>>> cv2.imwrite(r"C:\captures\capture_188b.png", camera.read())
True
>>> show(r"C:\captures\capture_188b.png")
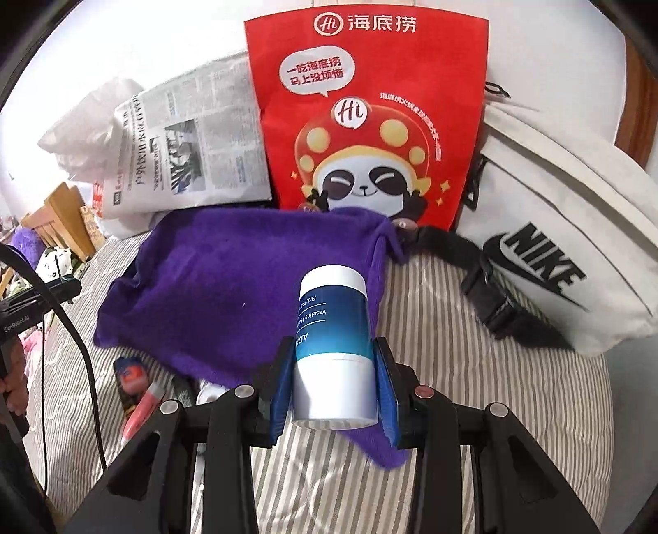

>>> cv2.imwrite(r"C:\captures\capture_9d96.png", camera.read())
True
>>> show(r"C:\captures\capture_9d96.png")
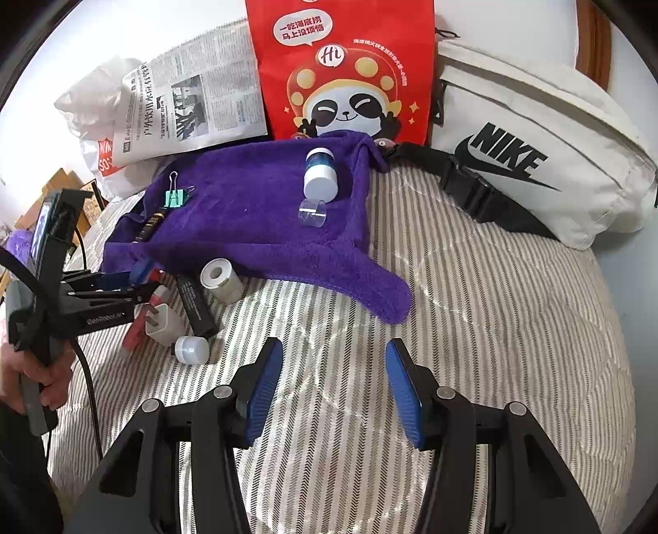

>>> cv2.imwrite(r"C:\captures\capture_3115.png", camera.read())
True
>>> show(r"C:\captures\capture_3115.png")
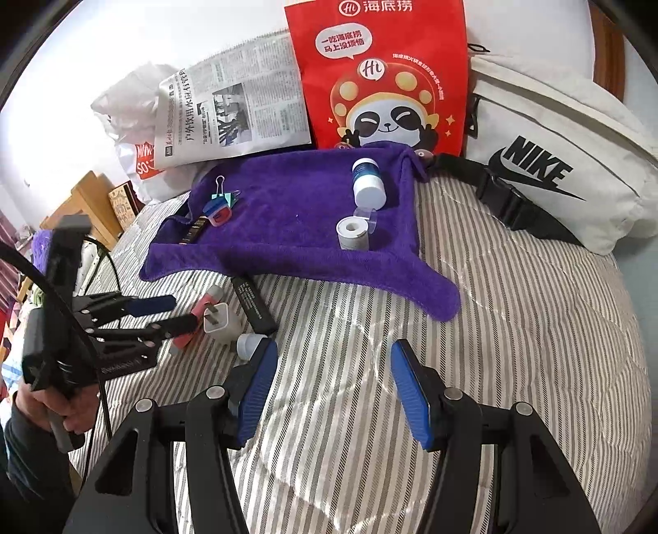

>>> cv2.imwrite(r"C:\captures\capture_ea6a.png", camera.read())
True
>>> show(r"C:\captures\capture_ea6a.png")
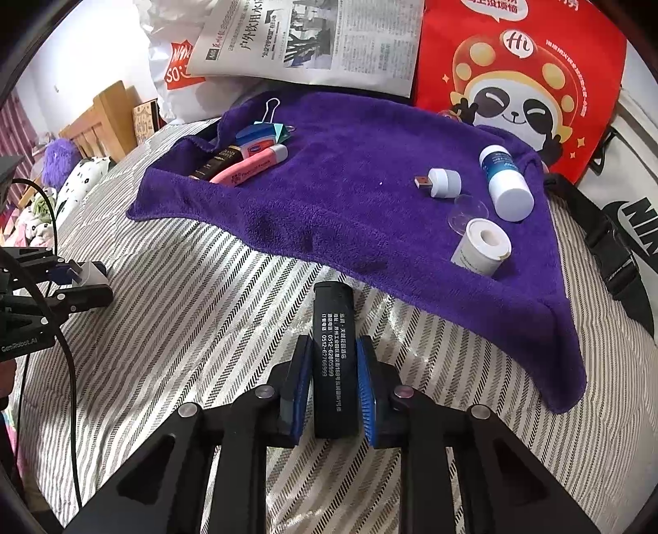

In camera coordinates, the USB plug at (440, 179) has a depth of 164 mm.
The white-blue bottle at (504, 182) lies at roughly 152 mm from the camera.
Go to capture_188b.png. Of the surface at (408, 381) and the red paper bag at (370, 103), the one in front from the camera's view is the surface at (408, 381).
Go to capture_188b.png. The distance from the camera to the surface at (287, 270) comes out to 284 mm.
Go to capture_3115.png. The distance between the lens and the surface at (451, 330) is 190 mm.
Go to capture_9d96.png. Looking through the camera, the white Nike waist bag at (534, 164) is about 188 mm away.
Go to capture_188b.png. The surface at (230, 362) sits 217 mm from the camera.
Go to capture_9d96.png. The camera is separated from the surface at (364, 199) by 227 mm.
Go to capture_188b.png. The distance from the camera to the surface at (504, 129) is 165 mm.
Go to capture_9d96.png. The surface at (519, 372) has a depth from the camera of 148 mm.
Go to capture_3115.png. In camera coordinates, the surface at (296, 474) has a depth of 140 mm.
